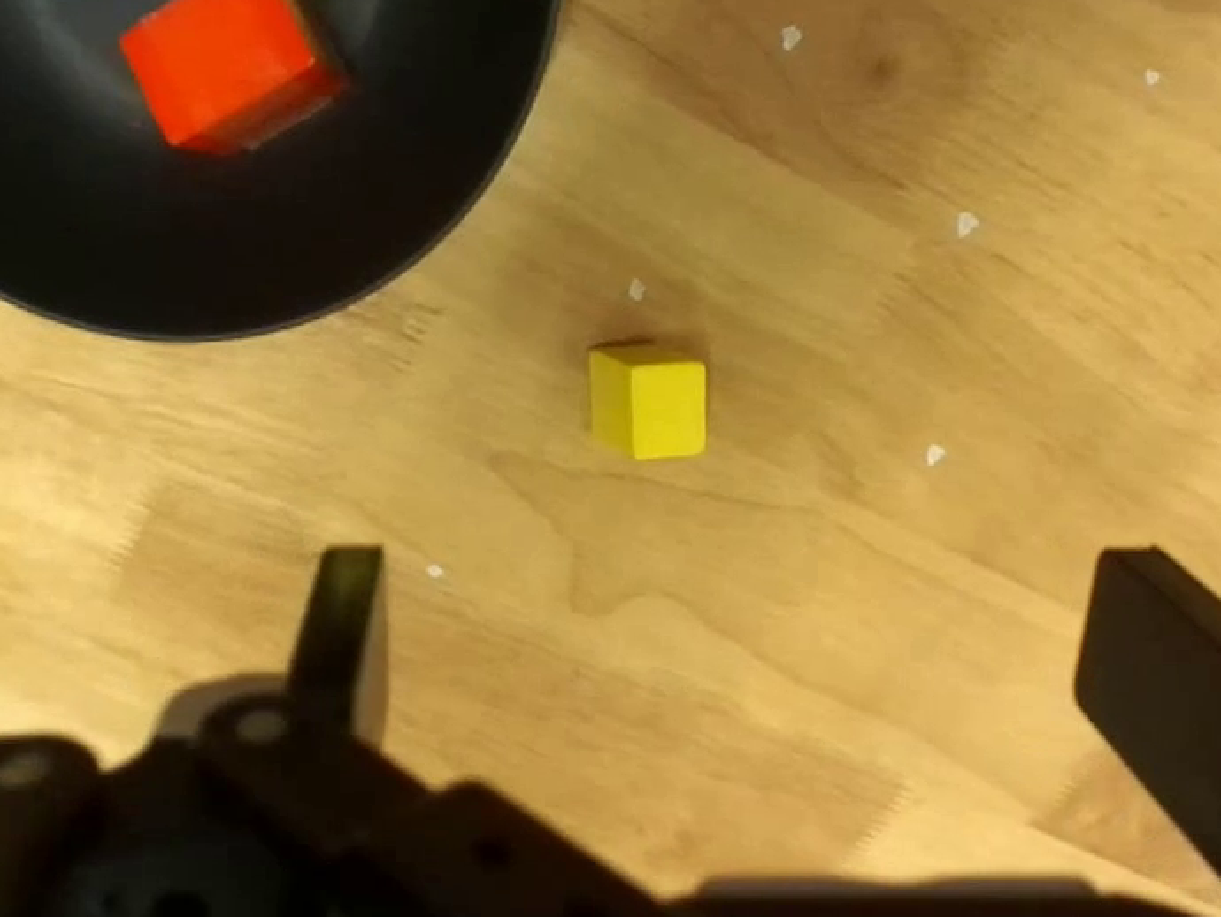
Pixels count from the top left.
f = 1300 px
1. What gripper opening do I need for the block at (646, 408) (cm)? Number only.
3.4
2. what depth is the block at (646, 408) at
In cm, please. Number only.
35.8
